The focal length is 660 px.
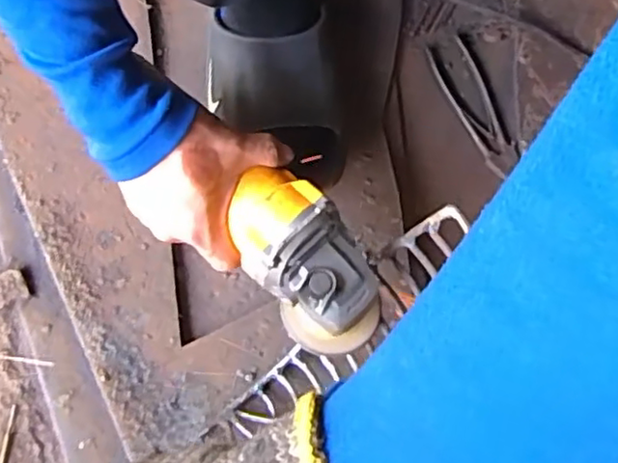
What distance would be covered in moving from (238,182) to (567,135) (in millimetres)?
272

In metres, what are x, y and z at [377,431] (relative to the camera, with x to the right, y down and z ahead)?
(0.021, 0.061, 0.213)

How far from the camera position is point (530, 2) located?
626 millimetres

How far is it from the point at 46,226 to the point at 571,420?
45.1 centimetres

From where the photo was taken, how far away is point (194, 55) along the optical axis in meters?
0.609

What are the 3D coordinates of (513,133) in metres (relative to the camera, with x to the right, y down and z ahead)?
(0.187, -0.092, 0.607)

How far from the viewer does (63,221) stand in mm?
531

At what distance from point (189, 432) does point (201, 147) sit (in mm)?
237

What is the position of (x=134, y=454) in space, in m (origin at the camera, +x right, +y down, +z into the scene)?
(-0.132, 0.167, 0.511)

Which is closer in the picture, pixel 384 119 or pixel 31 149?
pixel 31 149

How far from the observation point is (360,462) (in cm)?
21.6

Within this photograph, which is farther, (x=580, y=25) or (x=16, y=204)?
(x=580, y=25)

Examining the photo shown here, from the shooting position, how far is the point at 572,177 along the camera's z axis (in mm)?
179

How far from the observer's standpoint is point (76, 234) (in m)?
0.531

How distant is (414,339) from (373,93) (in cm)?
41.7

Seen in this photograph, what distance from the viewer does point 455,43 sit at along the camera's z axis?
626 mm

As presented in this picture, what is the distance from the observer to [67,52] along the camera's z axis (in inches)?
14.30

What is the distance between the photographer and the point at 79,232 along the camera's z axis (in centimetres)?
53.2

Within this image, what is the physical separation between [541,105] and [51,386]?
489 mm

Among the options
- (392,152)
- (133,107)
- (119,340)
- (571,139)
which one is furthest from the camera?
(392,152)

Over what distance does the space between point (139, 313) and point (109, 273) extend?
0.134 ft

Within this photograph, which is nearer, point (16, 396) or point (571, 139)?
point (571, 139)

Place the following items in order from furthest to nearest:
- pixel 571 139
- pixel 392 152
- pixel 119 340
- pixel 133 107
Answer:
pixel 392 152 > pixel 119 340 > pixel 133 107 > pixel 571 139
